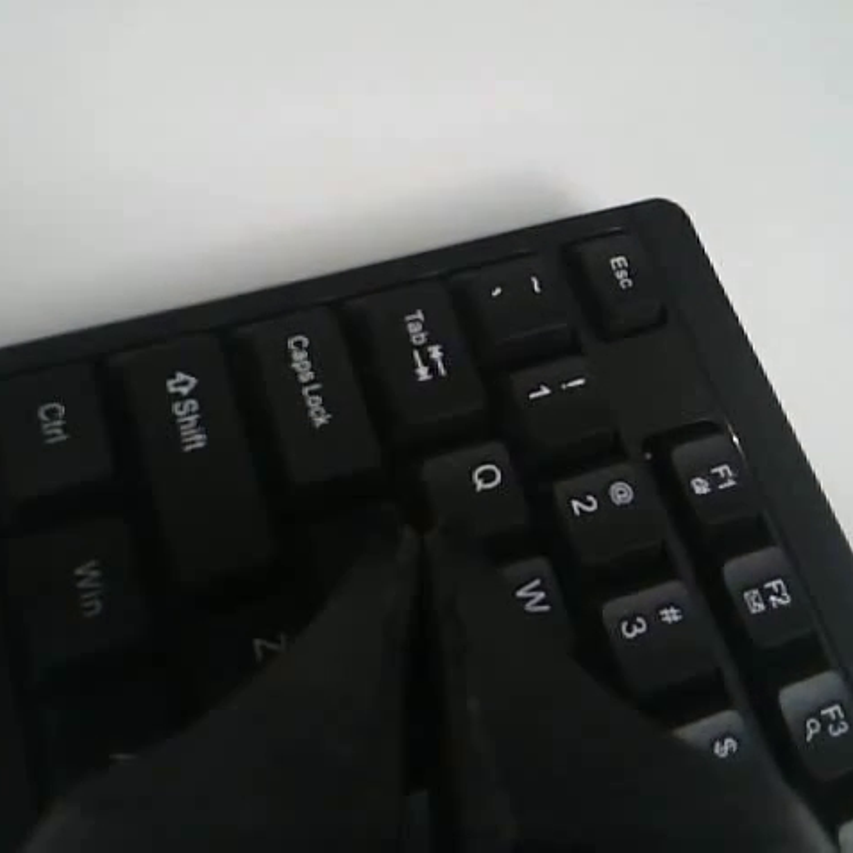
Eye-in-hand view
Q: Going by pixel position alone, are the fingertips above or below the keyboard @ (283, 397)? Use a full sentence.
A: In the photo, the fingertips are below the keyboard @ (283, 397).
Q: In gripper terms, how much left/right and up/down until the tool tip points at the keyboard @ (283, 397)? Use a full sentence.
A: For the TCP to aim directly at the keyboard, the required in-plane correction is 0.020 m left and 0.025 m up.
